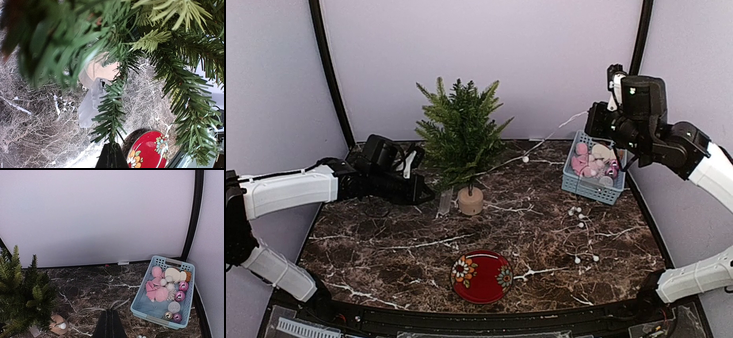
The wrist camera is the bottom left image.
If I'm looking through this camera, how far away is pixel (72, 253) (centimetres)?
Its depth is about 66.8 centimetres.
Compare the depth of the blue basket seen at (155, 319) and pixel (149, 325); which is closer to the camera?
It looks like the blue basket seen at (155, 319) is nearer.
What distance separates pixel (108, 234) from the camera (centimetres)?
The camera is 57.6 centimetres from pixel (108, 234).
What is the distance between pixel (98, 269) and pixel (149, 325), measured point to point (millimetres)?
It's about 385 millimetres.
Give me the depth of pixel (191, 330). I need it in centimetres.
31.7 centimetres or so.
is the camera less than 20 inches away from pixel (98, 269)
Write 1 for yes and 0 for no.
0
